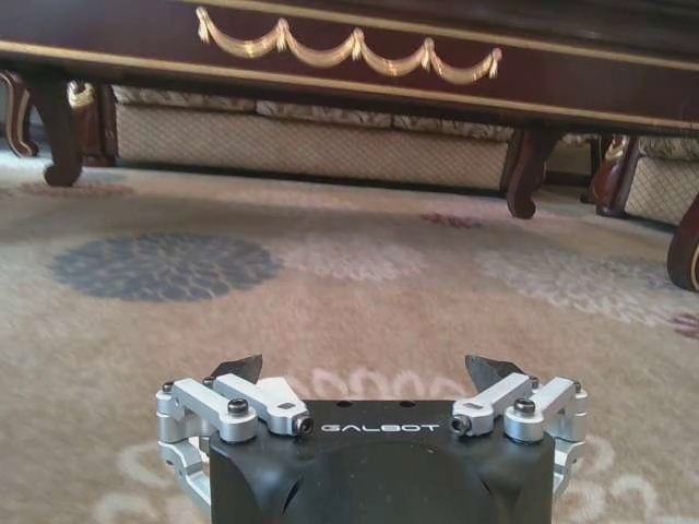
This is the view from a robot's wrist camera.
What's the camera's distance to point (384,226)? 117.3 cm
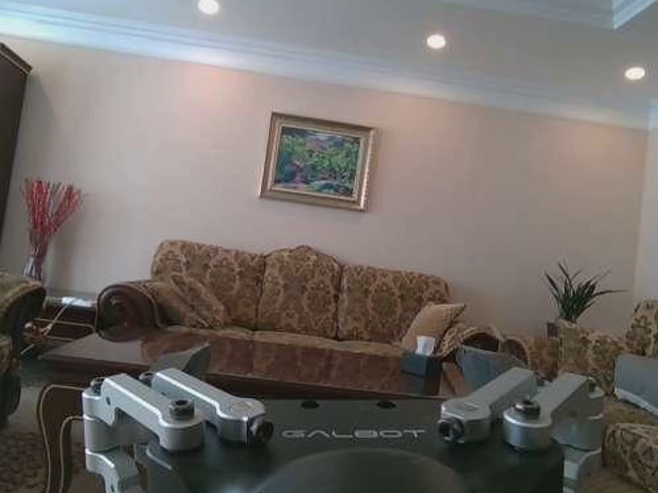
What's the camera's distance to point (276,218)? 384.9 cm
